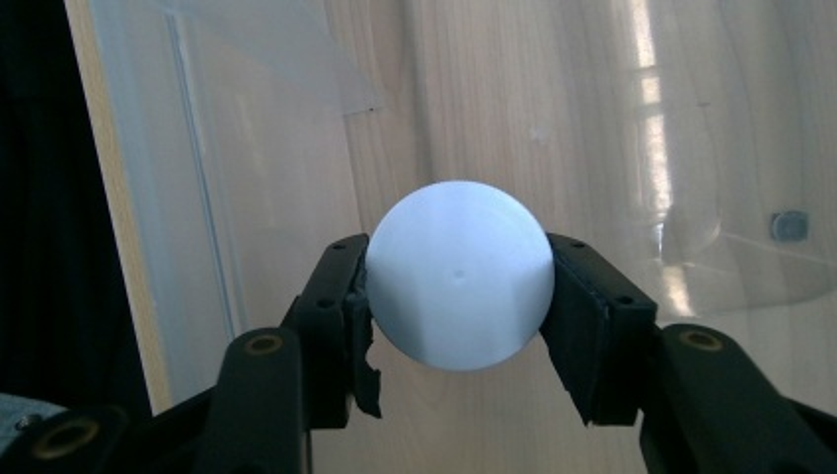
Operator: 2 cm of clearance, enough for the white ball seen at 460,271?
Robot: no
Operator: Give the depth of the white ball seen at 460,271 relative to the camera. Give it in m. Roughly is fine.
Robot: 0.09 m
